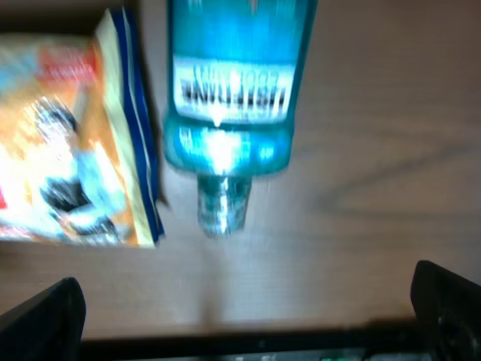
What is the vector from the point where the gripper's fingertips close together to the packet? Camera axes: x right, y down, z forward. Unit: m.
(-0.096, -0.040, 0.061)
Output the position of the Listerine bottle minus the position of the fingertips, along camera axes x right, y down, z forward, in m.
(0.001, -0.093, 0.040)
